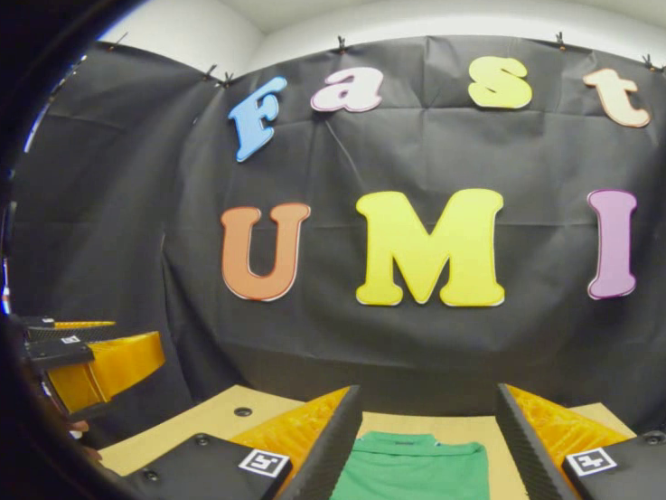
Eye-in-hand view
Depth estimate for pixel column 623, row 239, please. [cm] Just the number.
40.5

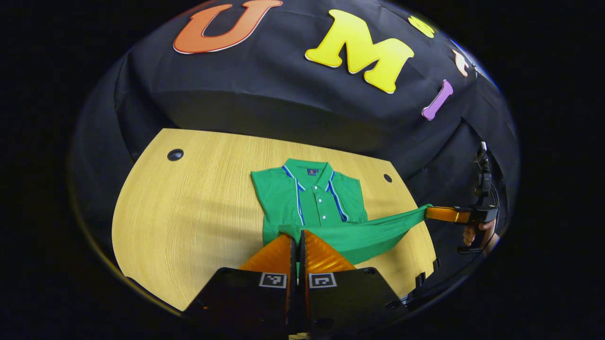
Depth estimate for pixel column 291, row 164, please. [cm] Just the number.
45.2

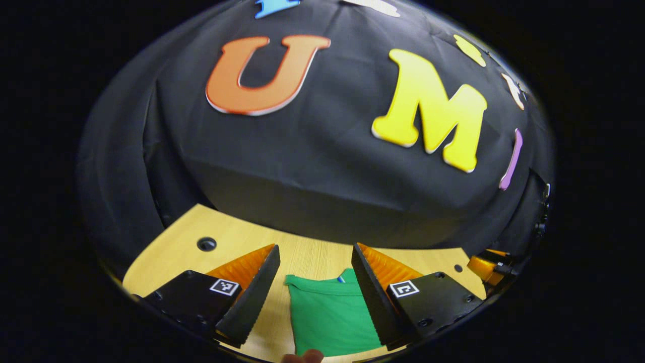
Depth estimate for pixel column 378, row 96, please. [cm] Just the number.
24.1

